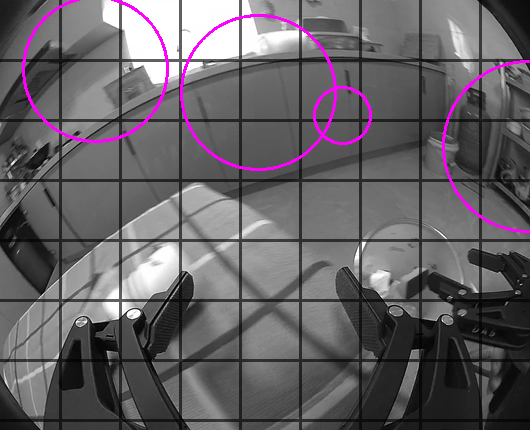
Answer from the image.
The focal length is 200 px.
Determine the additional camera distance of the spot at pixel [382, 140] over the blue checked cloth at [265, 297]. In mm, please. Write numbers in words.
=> one thousand seventeen millimetres
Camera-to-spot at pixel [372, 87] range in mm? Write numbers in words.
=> nine hundred fifty-four millimetres
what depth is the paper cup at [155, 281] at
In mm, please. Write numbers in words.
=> one hundred fifty millimetres
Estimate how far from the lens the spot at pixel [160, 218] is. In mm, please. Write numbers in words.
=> three hundred forty-six millimetres
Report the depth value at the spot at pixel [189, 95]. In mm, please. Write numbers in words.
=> eight hundred seventeen millimetres
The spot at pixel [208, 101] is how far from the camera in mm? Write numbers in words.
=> eight hundred sixty-one millimetres
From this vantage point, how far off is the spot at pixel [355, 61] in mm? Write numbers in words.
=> eight hundred forty millimetres
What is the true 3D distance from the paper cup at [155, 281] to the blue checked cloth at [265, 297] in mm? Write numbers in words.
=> one hundred five millimetres
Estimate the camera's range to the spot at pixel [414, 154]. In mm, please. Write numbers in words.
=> one thousand two hundred forty-nine millimetres
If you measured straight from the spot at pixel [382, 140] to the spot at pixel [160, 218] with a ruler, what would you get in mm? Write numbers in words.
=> one thousand four hundred sixty-nine millimetres
